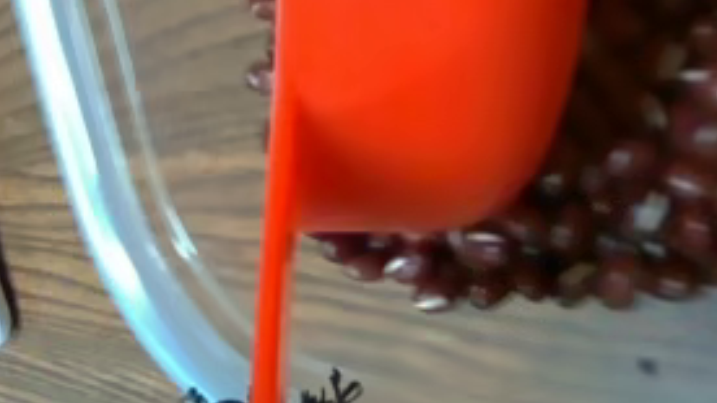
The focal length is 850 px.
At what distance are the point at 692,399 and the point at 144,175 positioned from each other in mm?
146

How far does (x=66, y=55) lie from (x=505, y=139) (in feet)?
0.205

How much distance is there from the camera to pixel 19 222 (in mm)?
280

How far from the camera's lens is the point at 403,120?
0.304 ft

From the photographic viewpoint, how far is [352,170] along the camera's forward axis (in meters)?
0.095

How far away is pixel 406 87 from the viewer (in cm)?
9.1

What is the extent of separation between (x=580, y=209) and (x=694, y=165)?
1.5 cm

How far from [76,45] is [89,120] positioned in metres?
0.011

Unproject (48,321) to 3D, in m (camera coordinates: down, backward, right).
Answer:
(0.041, -0.286, -0.107)

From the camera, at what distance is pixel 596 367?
16.4 centimetres

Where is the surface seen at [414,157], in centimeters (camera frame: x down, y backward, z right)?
(-0.5, -9.5, 0.6)

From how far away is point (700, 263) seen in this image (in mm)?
104

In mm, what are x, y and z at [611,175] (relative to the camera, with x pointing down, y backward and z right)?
(-4, -110, 32)

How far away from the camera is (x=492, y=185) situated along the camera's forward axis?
101 millimetres

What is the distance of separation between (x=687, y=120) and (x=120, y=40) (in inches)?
6.27

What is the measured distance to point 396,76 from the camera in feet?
0.298

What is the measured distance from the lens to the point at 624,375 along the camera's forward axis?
0.527 ft

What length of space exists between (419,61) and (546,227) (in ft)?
0.116
